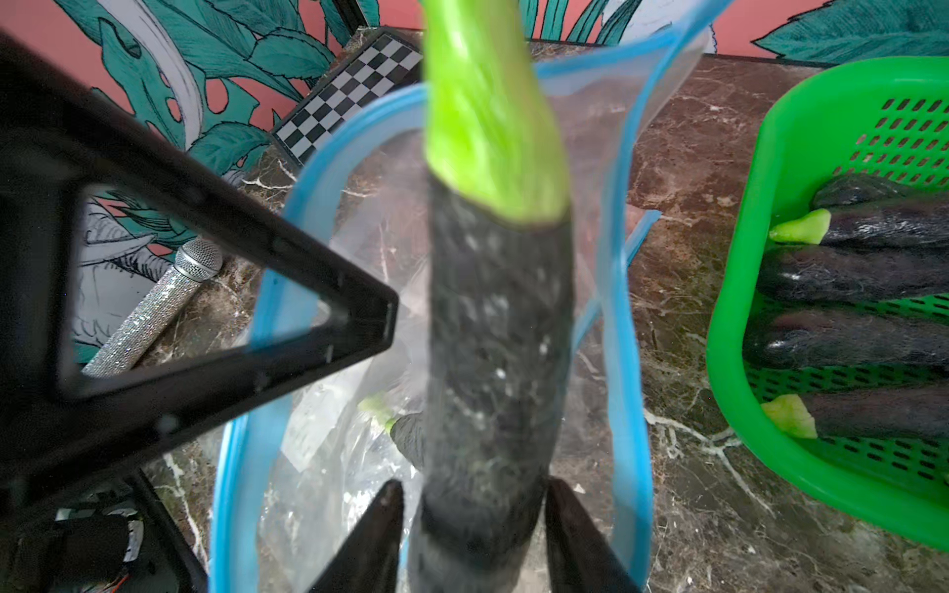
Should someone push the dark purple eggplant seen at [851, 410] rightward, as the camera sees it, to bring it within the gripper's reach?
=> no
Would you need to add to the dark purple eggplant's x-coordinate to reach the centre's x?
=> no
